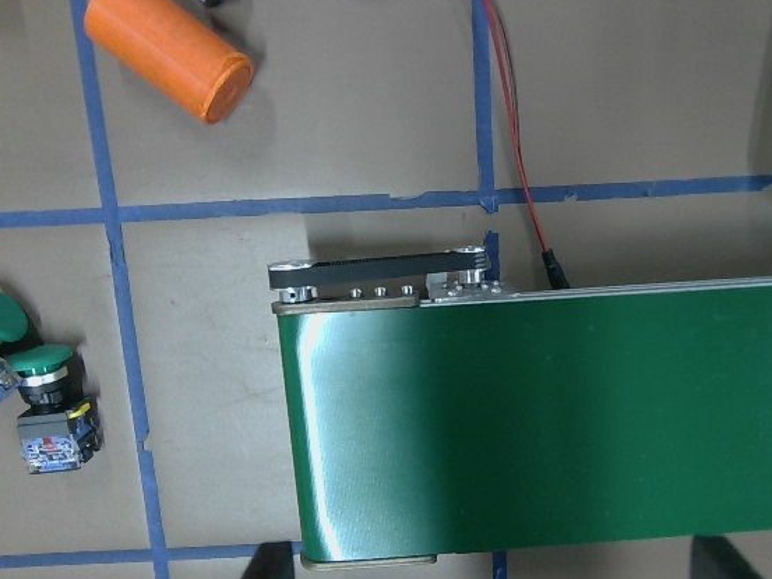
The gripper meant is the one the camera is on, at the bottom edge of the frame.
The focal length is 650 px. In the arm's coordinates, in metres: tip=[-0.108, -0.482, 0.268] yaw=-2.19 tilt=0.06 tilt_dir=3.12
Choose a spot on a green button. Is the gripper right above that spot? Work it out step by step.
Green button: pixel (6, 318)
Going straight down, the gripper lands at: (450, 367)
Error right in the picture ≈ -0.272 m
Error up in the picture ≈ 0.026 m
Picture right, in the arm's axes = (cos(yaw), sin(yaw)) = (cos(-2.19), sin(-2.19)) = (-0.580, -0.814)
Picture up, in the arm's axes = (-sin(yaw), cos(yaw)) = (0.814, -0.580)
Move = error right · picture right + error up · picture up = -0.272 · (-0.580, -0.814) + 0.026 · (0.814, -0.580) = (0.179, 0.206) m
Target = tip + move = (-0.108, -0.482) + (0.179, 0.206) = (0.071, -0.276) m
Length of the move = √(0.179² + 0.206²) = 0.273 m
Lined up (within 0.02 m)? 0.273 ≥ 0.02, so no
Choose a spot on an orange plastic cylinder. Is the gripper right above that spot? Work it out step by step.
Orange plastic cylinder: pixel (151, 35)
Going straight down, the gripper lands at: (450, 367)
Error right in the picture ≈ -0.157 m
Error up in the picture ≈ 0.183 m
Picture right, in the arm's axes = (cos(yaw), sin(yaw)) = (cos(-2.19), sin(-2.19)) = (-0.580, -0.814)
Picture up, in the arm's axes = (-sin(yaw), cos(yaw)) = (0.814, -0.580)
Move = error right · picture right + error up · picture up = -0.157 · (-0.580, -0.814) + 0.183 · (0.814, -0.580) = (0.240, 0.022) m
Target = tip + move = (-0.108, -0.482) + (0.240, 0.022) = (0.132, -0.460) m
Length of the move = √(0.240² + 0.022²) = 0.241 m
Lined up (within 0.02 m)? 0.241 ≥ 0.02, so no
